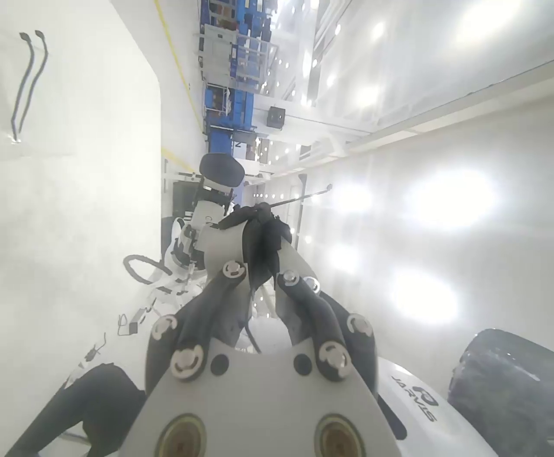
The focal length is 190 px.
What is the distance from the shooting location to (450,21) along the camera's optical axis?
7.266 ft

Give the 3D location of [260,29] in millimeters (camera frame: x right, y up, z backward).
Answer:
(-143, 4680, -4565)

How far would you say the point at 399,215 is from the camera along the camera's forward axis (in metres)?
2.625

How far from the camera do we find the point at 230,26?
4313 millimetres

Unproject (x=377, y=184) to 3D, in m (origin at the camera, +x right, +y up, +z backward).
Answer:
(1.829, 0.698, -3.170)

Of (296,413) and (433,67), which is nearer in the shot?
(296,413)

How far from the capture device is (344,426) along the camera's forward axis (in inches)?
2.05

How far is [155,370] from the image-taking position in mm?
66

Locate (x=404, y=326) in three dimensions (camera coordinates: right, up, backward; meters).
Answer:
(1.748, -1.259, -2.443)

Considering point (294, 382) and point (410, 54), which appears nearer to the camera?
point (294, 382)

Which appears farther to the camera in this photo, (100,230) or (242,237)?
(100,230)

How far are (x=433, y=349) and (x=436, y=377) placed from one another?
265 millimetres

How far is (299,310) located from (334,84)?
20.877ft

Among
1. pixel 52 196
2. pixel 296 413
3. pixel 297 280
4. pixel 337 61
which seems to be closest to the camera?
pixel 296 413

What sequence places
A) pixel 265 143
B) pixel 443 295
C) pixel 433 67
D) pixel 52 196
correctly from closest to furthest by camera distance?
1. pixel 52 196
2. pixel 443 295
3. pixel 433 67
4. pixel 265 143

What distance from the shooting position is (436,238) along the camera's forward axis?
2156 millimetres

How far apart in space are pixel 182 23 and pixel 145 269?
13.969 feet

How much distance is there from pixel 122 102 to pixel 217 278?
0.491 meters

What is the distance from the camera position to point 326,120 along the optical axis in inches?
162.33

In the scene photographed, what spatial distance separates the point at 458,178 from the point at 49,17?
2.767 meters

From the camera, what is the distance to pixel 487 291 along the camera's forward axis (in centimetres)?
170.2

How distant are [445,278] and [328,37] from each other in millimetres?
6212

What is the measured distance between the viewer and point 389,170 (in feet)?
9.791
